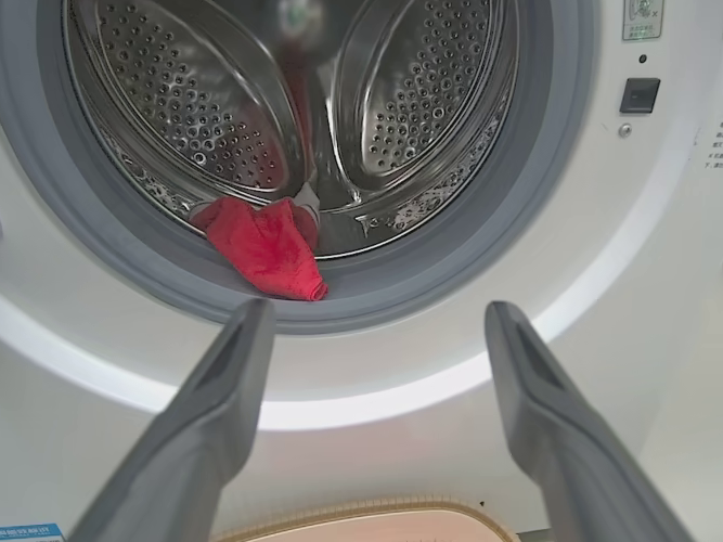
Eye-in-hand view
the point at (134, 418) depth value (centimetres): 36.9
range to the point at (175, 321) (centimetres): 35.7
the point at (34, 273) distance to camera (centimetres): 32.4
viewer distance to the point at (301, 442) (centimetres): 40.3
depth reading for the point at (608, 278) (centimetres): 35.3
